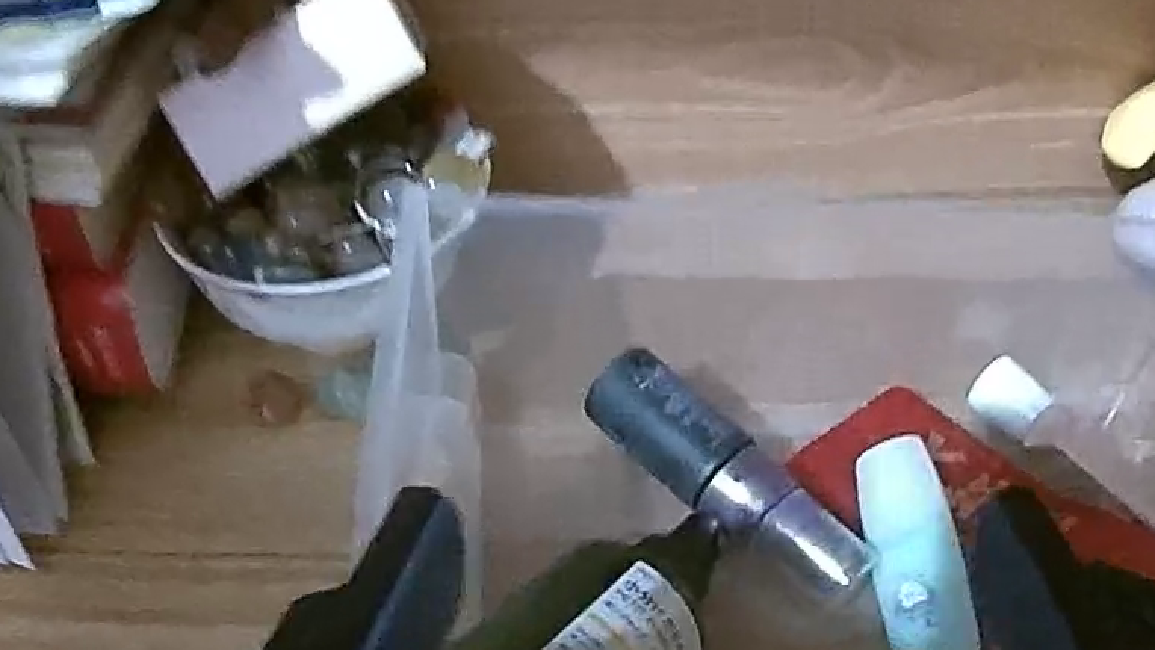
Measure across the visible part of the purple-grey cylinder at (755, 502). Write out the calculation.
Physical size ≈ 9.0 cm
Opposite edges: (601, 368), (854, 589)
Apparent size = √((854 − 601)² + (589 − 368)²) = 336 px
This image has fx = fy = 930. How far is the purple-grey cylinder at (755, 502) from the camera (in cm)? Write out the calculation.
Depth = focal length × physical size / apparent size = 930 × 9.0 / 336 = 24.9 cm
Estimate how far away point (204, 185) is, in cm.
23.6
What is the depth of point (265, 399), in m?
0.260
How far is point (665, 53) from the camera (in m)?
0.333
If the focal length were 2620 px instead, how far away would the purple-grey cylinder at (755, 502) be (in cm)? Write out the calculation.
Depth = focal length × physical size / apparent size = 2620 × 9.0 / 336 = 70.2 cm
